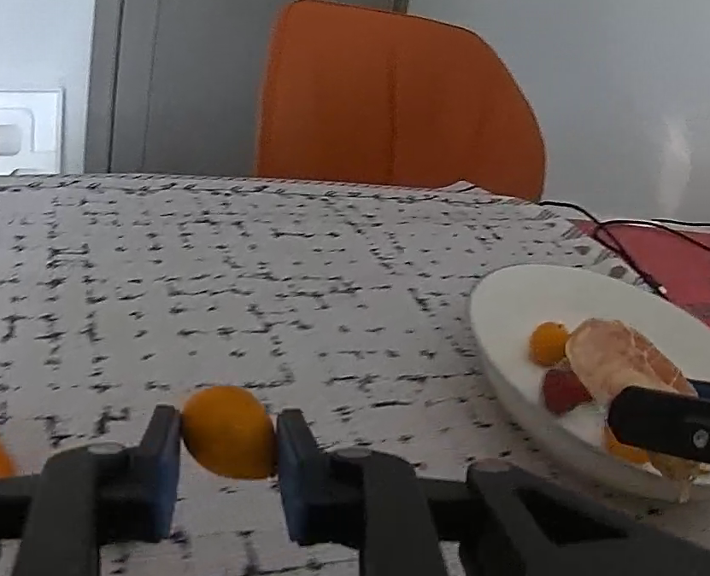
* **the orange chair seen at (396,104) depth value (inches):** 34.9
* **small orange fruit pixel:** (227,432)
